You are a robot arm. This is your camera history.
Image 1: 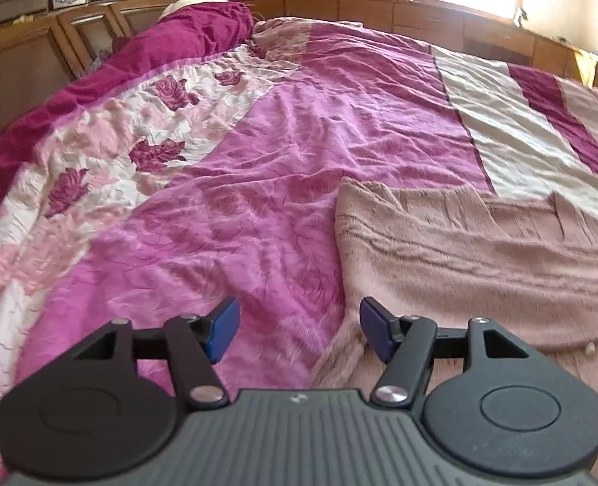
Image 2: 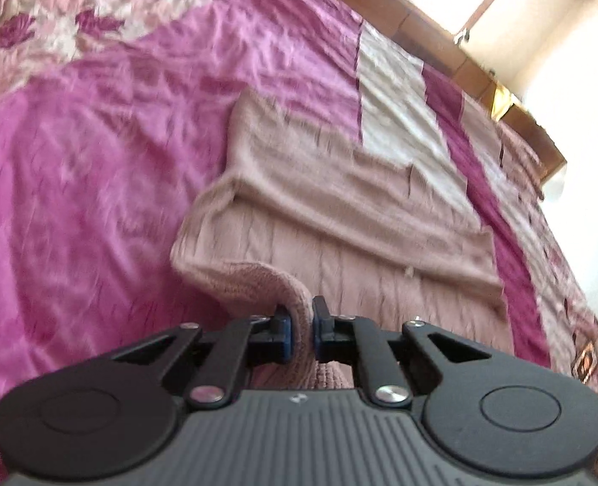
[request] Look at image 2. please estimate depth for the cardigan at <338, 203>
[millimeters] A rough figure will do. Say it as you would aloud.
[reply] three hundred thirty-eight millimetres
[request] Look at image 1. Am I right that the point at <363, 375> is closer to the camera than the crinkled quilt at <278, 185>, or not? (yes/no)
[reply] yes
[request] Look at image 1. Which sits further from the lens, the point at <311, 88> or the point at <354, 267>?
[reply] the point at <311, 88>
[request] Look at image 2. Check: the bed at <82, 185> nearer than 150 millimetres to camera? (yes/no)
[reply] no
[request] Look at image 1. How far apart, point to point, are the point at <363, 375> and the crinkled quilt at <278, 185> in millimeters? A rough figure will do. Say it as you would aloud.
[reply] two hundred thirty-seven millimetres
